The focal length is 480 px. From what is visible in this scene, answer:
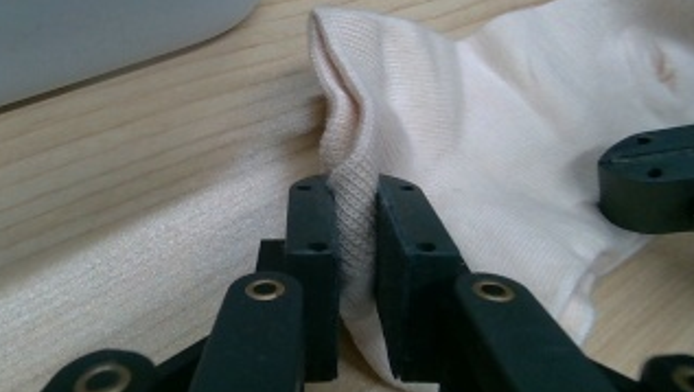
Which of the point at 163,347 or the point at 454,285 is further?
the point at 163,347

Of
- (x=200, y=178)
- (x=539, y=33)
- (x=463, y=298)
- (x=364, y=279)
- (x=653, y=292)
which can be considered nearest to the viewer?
(x=463, y=298)

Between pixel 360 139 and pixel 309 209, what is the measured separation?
0.02m

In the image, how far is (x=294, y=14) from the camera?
154mm

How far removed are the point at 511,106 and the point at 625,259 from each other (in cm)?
5.2

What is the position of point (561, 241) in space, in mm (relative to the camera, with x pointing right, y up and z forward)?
(47, -10, 109)

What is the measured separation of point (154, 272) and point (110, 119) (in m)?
0.04

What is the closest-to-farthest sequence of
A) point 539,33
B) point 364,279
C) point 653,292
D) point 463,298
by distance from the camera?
point 463,298 → point 364,279 → point 653,292 → point 539,33

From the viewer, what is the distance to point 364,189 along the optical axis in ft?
0.32

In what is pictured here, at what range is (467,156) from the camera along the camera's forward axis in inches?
4.89

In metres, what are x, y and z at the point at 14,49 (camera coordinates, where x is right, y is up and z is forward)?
(-0.072, 0.032, 0.096)

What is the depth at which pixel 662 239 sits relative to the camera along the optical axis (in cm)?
14.8

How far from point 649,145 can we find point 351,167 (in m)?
0.07

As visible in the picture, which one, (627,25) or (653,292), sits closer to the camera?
(653,292)

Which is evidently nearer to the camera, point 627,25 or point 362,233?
point 362,233

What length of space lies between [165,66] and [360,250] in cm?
8.0

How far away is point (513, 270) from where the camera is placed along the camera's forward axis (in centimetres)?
10.3

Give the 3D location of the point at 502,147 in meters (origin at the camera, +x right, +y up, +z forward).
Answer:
(0.041, 0.013, 0.130)

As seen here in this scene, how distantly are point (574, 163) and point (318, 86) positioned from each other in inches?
2.91

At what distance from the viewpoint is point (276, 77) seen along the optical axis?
0.455 feet

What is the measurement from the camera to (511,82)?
0.485 ft

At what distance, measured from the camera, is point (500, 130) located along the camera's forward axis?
0.14m

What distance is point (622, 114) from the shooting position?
152 mm
